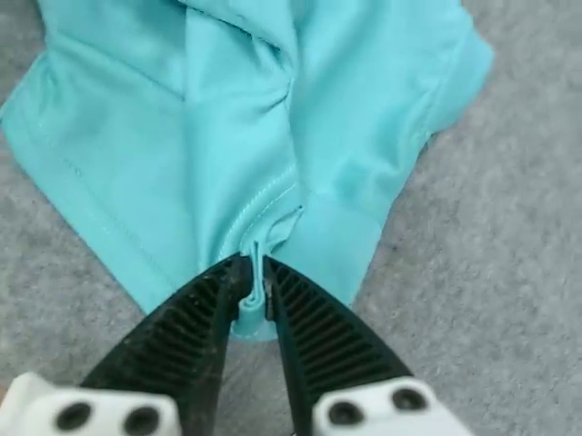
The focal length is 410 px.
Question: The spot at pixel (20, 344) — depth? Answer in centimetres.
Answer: 16.9 centimetres

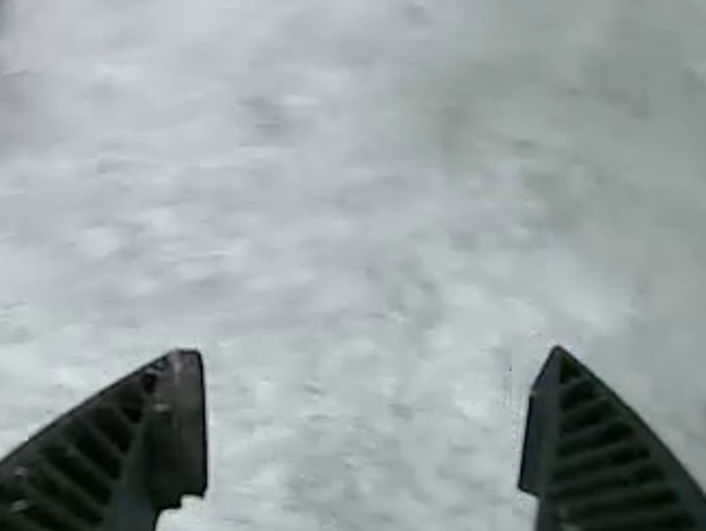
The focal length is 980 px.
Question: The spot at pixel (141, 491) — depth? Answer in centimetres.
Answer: 11.1 centimetres

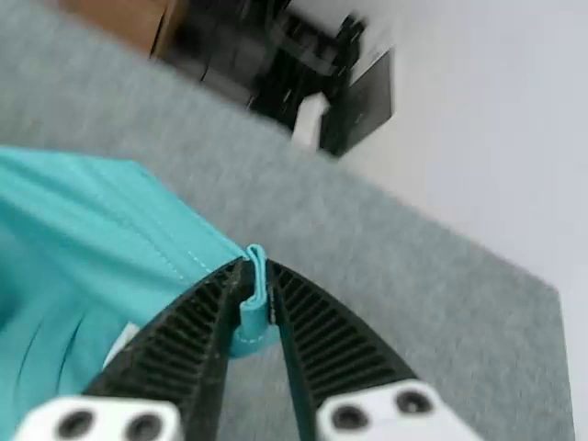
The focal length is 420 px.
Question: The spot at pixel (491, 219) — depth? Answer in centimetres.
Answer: 64.9 centimetres

